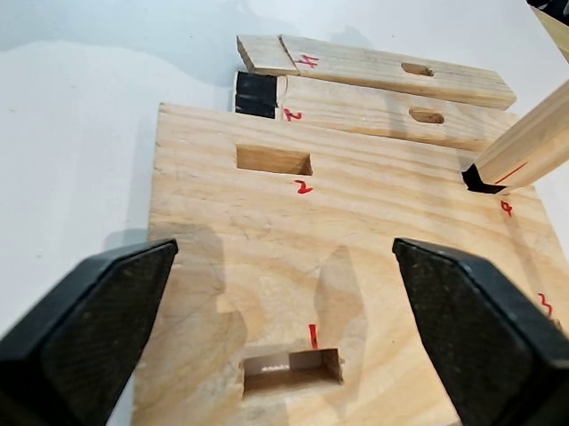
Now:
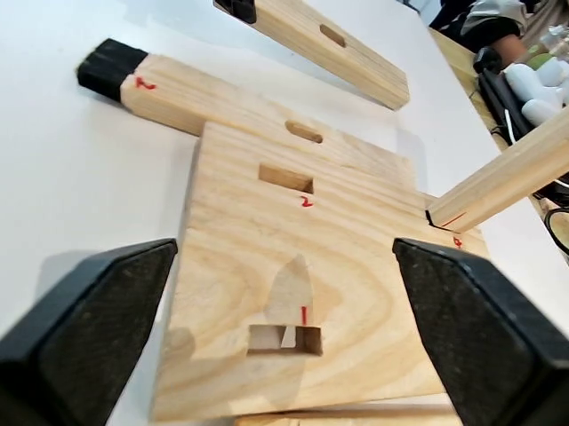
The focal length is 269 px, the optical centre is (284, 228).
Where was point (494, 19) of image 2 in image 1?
out of view
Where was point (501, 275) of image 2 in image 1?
on the gripper
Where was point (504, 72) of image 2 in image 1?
out of view
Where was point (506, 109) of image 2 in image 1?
out of view
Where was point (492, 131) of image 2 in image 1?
out of view
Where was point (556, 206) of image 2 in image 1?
out of view
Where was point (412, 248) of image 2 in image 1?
on the gripper
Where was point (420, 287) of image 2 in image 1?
on the gripper
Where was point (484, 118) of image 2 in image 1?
out of view
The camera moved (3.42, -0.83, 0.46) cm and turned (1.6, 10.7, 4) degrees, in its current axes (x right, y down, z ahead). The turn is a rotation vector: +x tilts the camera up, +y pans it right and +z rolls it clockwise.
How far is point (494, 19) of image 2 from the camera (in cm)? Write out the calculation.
In image 1: out of view, so can't triangulate
Depth by eye ≈ 74.5 cm
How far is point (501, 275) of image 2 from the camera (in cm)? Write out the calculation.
In image 1: it moves with the camera, so can't triangulate
Depth by eye ≈ 6.2 cm
